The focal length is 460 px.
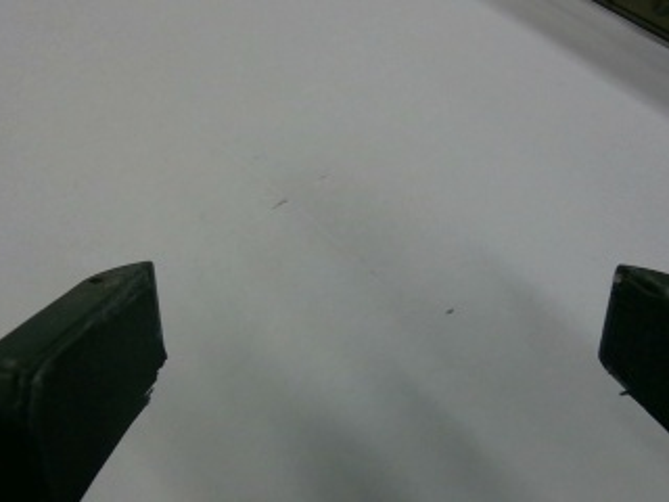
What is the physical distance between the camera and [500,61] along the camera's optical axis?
8.00 inches

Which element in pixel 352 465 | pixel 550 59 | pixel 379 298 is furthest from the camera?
pixel 550 59

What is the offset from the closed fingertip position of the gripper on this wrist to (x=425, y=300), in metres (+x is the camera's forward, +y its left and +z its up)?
(0.039, -0.020, -0.010)

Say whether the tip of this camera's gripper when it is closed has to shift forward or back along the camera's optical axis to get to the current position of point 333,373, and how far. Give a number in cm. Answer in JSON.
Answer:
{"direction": "forward", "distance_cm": 2.8}

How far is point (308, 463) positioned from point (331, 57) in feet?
0.540

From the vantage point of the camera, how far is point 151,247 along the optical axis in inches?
6.26

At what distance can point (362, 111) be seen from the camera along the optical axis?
0.617ft

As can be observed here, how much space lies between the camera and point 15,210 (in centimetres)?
16.6

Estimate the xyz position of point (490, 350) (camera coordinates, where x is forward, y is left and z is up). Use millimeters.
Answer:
(143, -50, -32)

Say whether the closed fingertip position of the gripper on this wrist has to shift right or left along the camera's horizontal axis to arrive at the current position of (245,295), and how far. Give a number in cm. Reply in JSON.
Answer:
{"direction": "left", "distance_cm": 4.0}

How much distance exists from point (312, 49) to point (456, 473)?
17.8 cm

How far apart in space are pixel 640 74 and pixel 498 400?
0.166m

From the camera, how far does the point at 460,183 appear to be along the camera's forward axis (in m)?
0.173

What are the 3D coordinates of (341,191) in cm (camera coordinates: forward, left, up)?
(17.0, -0.3, 2.2)

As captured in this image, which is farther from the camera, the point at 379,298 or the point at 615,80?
the point at 615,80

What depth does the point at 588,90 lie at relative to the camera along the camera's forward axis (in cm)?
19.5

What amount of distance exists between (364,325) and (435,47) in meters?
0.137

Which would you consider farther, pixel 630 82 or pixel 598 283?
pixel 630 82

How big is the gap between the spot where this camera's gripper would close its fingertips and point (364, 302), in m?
0.040

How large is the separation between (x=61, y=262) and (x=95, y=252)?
0.44 inches

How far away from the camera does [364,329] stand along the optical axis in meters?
0.146

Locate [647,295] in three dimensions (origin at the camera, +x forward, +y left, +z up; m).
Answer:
(0.077, -0.054, -0.008)

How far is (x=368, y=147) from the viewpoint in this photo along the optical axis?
18.0 centimetres

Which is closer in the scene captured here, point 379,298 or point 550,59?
point 379,298

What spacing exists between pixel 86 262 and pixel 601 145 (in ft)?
0.658

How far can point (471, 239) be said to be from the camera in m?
0.161

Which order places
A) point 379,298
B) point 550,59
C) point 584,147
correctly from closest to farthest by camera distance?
point 379,298 → point 584,147 → point 550,59
